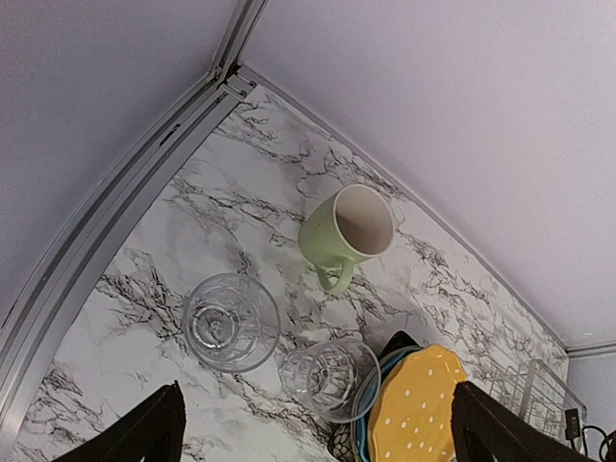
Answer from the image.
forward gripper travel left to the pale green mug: 30 cm
